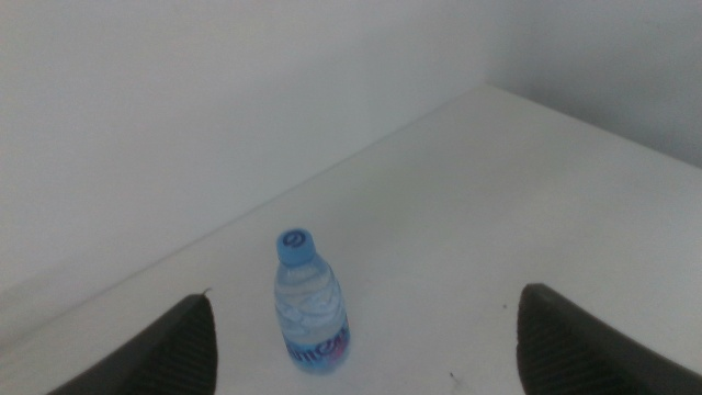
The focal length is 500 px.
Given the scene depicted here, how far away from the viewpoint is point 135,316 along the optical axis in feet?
1.989

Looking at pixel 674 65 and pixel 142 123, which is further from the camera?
pixel 674 65

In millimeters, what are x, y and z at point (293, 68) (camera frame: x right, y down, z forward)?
(-75, -167, 644)

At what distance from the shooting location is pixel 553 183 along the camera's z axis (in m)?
0.683

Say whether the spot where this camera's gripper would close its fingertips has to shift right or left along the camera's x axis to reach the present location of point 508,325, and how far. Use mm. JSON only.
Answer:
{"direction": "right", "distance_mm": 162}

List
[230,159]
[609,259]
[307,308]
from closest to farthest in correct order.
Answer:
[307,308] → [609,259] → [230,159]

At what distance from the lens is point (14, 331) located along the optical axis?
586 millimetres

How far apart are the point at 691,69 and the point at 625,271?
15.23 inches

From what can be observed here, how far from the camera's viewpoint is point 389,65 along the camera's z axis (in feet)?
2.456

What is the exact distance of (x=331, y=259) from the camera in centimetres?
64.5

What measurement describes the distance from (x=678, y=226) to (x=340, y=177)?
44.8 cm

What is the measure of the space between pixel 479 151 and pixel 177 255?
0.468 meters

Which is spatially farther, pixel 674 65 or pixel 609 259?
pixel 674 65

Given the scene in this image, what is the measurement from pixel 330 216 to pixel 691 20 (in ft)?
1.917

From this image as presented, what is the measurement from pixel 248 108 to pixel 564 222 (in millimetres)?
423

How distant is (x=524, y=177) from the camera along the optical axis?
2.308ft

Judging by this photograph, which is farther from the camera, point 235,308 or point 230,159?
point 230,159

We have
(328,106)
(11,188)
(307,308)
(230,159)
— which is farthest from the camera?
(328,106)

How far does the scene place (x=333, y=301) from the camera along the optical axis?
17.95 inches

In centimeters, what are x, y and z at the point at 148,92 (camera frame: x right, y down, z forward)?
(-22.1, -11.5, 54.4)

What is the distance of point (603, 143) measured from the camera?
0.736 metres

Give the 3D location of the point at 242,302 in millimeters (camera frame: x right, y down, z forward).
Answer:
(-132, 127, 606)

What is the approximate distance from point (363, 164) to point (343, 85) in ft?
0.448

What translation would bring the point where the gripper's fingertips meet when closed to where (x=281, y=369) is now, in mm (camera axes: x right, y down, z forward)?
(-78, 150, 406)

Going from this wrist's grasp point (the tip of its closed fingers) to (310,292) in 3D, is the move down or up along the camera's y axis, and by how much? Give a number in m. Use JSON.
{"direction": "down", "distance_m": 0.052}

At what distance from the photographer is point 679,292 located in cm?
52.6

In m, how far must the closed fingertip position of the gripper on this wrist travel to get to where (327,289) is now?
0.330
